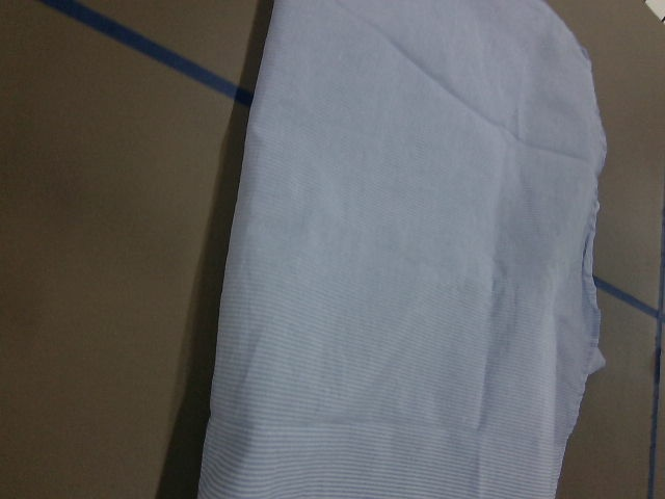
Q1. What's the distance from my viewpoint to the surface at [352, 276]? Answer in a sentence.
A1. The surface at [352, 276] sits about 0.302 m away.

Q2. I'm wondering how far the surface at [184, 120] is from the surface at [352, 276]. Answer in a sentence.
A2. My estimate is 0.134 m.

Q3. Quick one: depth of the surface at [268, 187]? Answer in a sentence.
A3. I'd estimate 0.281 m.

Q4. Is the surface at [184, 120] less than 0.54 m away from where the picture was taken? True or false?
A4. true

